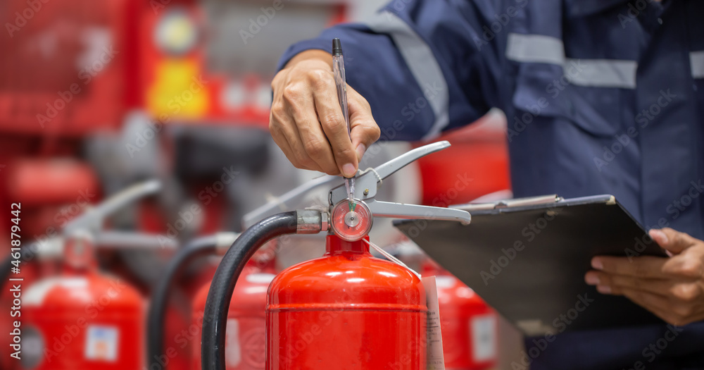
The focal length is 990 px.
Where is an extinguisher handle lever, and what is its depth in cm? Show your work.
Position in the image: (398, 208)
Opposite edges: (330, 190), (468, 213)
Apparent span = sqrt((468 - 330)^2 + (213 - 190)^2) = 140 px
Physical span: about 12.0 cm
Distance = focal length * physical span / apparent span = 990 * 12.0 / 140 = 84.9 cm
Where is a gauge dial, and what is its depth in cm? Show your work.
Position in the image: (351, 220)
Opposite edges: (332, 211), (370, 228)
Apparent span = sqrt((370 - 332)^2 + (228 - 211)^2) = 42 px
Physical span: about 3.5 cm
Distance = focal length * physical span / apparent span = 990 * 3.5 / 42 = 82.5 cm
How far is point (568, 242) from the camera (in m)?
0.948
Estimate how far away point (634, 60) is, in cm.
115.6
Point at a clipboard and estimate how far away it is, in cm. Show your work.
Position in the image: (540, 258)
Opposite edges: (394, 224), (664, 256)
Apparent span = sqrt((664 - 394)^2 + (256 - 224)^2) = 272 px
Physical span: about 27.0 cm
Distance = focal length * physical span / apparent span = 990 * 27.0 / 272 = 98.3 cm
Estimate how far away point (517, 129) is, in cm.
119.9
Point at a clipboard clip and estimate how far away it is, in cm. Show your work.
Position in the image: (510, 202)
Opposite edges: (449, 206), (562, 198)
Apparent span = sqrt((562 - 449)^2 + (206 - 198)^2) = 113 px
Physical span: about 10.5 cm
Distance = focal length * physical span / apparent span = 990 * 10.5 / 113 = 92.0 cm
